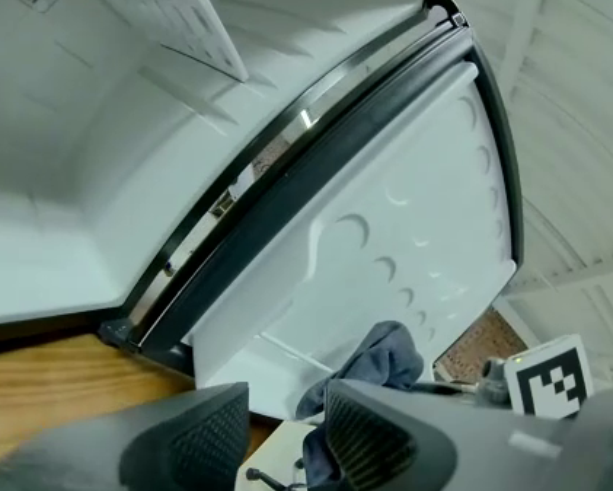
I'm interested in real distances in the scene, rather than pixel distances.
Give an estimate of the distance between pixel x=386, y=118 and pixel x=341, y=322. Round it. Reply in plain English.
I get 19 centimeters.
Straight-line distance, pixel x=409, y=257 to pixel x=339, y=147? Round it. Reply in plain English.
Estimated: 14 centimeters.
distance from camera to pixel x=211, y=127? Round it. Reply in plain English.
Maybe 15 centimeters.
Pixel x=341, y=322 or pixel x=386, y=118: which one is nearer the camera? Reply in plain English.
Pixel x=386, y=118 is nearer.
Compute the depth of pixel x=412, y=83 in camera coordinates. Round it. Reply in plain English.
About 15 centimeters from the camera.
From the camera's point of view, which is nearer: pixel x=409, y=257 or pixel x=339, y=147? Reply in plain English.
Pretty sure it's pixel x=339, y=147.
